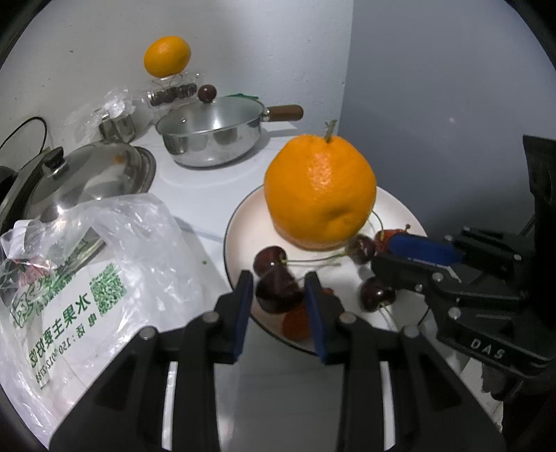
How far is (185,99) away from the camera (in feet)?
1.103

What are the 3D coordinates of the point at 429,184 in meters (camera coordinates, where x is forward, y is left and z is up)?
(0.326, -0.290, 0.077)

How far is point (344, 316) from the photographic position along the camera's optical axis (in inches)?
3.05

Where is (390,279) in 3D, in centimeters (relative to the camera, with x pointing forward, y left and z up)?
(12.2, -7.4, -3.5)

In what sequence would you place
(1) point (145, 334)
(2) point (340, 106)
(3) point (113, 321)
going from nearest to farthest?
(1) point (145, 334) < (3) point (113, 321) < (2) point (340, 106)

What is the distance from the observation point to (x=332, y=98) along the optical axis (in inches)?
25.37

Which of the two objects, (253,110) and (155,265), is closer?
(155,265)

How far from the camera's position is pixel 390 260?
12.0 centimetres

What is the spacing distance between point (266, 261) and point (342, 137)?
0.453 meters

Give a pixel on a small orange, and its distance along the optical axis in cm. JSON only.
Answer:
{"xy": [168, 56], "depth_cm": 25.3}

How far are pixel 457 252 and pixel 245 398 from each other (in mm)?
180

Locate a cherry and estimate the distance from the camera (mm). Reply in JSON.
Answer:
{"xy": [278, 290], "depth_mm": 113}

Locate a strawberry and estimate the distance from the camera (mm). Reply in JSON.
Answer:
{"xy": [295, 322], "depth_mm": 121}

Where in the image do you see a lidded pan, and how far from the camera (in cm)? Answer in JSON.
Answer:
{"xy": [212, 136], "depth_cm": 24.3}

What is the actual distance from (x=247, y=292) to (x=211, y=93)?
0.908 feet

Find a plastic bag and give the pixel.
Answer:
(90, 278)

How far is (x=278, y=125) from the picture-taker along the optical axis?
399 millimetres

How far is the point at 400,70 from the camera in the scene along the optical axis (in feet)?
0.875

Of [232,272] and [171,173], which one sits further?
[171,173]

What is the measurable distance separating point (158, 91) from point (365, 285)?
0.460 m

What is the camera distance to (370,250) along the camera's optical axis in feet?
0.544

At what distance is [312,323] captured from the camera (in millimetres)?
88
